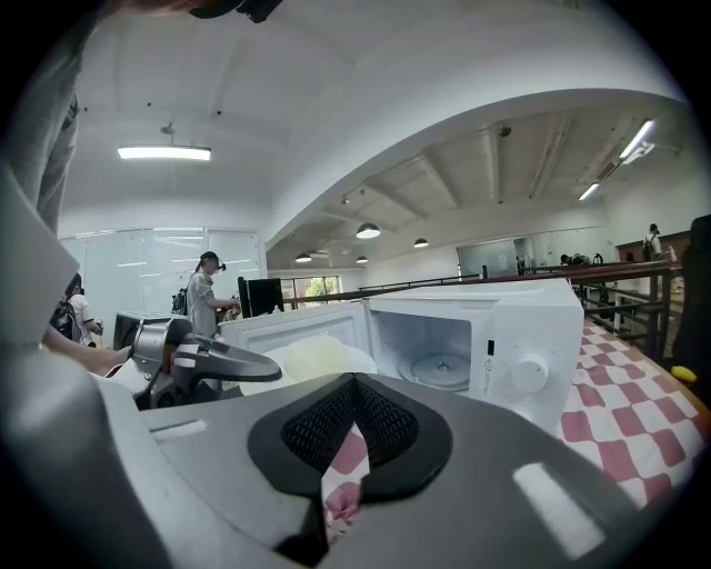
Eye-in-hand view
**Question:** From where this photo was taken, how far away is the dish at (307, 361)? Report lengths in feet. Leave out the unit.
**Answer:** 0.6

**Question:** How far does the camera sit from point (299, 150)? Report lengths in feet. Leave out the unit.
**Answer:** 6.8

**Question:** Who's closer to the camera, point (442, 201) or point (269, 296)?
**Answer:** point (269, 296)

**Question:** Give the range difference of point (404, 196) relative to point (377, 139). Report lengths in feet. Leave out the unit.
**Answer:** 9.9

